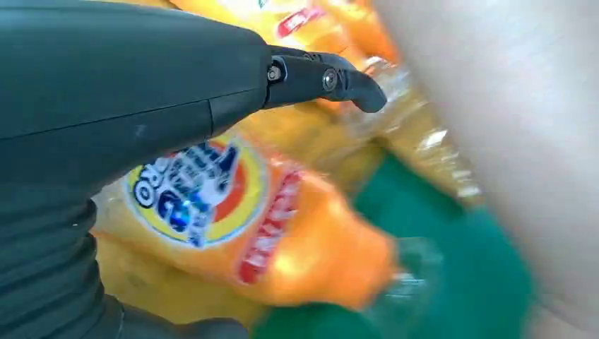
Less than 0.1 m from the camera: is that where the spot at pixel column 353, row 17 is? no
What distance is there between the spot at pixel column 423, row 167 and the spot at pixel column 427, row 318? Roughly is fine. 0.13 m
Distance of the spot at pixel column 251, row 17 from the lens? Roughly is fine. 0.26 m
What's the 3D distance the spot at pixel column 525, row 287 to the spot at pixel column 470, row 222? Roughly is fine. 0.06 m
